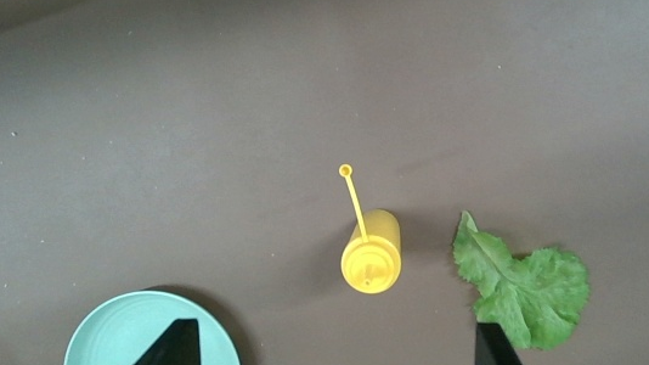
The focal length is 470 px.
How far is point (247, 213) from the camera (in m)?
0.518
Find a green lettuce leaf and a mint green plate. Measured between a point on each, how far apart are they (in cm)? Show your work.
Green lettuce leaf: at (535, 296), depth ≈ 49.2 cm
Mint green plate: at (122, 329), depth ≈ 52.4 cm
Gap in the image plane ≈ 45.5 cm
Depth gap = 52.4 - 49.2 = 3.2 cm
Distance = √(gap in the image plane² + depth gap²) = √(45.5² + 3.2²) = 45.6 cm
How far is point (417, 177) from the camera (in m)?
0.505
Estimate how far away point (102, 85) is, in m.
0.521
